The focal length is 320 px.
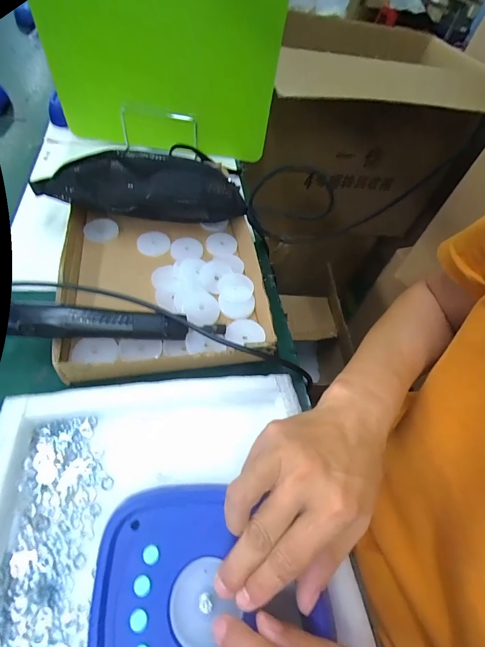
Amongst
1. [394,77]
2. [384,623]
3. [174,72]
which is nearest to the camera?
[384,623]

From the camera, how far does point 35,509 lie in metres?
0.274

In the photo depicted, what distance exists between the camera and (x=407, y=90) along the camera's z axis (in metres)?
0.762

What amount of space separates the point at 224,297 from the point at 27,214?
34.9cm

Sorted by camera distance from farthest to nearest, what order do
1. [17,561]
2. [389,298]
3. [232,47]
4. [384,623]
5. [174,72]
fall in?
[389,298], [174,72], [232,47], [384,623], [17,561]

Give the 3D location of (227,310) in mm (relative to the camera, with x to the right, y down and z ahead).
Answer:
(-21, -18, 446)

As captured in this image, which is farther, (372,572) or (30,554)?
(372,572)

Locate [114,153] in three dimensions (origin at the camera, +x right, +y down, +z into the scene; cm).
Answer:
(-19.1, -25.4, 47.9)

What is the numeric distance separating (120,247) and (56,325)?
0.205 meters

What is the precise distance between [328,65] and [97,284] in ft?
2.310

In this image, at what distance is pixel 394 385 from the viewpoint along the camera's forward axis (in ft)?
1.004

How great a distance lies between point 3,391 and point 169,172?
1.246 ft

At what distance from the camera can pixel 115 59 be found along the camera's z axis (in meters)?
0.532

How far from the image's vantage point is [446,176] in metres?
1.012

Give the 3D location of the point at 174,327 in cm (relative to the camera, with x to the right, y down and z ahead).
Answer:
(-8.2, 0.4, 38.8)

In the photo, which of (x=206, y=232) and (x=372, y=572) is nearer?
(x=372, y=572)

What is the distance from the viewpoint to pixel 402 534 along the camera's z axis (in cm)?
37.2

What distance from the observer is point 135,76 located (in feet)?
1.929

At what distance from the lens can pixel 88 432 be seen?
31.5cm

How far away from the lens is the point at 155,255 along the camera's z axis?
1.643 feet

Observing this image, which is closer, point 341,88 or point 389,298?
point 341,88

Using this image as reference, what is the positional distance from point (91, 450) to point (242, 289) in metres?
0.272

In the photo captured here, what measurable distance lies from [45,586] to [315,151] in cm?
94.9
